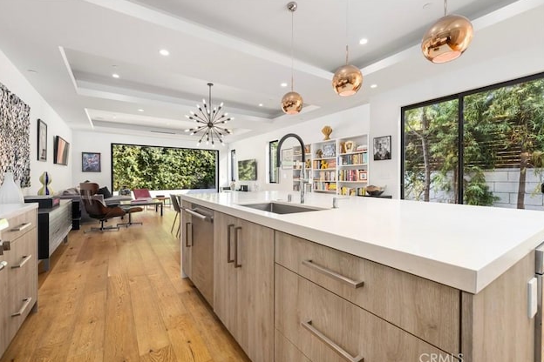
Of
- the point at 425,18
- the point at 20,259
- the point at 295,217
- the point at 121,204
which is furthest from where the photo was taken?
the point at 121,204

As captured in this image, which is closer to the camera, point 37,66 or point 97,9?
point 97,9

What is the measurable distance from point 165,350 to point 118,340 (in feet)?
1.20

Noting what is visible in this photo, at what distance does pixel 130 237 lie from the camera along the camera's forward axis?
4.54 meters

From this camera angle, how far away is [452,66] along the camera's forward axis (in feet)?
12.0

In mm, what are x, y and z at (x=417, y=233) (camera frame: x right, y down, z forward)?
(498, 181, 869)

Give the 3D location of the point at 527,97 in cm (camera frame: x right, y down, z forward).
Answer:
(325, -106, 324)

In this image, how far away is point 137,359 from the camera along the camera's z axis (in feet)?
5.03

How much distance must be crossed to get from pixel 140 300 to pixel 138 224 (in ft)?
12.9

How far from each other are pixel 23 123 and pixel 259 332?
165 inches

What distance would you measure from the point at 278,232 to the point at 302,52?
3.28 m

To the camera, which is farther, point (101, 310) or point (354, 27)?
point (354, 27)

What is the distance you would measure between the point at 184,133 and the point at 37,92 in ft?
16.7

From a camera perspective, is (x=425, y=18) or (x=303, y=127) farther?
(x=303, y=127)

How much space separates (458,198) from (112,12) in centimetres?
501

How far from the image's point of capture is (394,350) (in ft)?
2.28

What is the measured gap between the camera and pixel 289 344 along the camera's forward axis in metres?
1.10

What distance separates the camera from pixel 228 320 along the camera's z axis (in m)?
1.65

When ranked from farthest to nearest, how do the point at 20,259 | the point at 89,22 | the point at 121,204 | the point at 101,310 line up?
the point at 121,204 → the point at 89,22 → the point at 101,310 → the point at 20,259

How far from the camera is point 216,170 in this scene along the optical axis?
11.3 meters

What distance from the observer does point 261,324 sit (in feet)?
4.24

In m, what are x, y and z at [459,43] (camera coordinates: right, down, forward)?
(1.20, -0.89, 1.63)

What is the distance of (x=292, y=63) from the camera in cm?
361
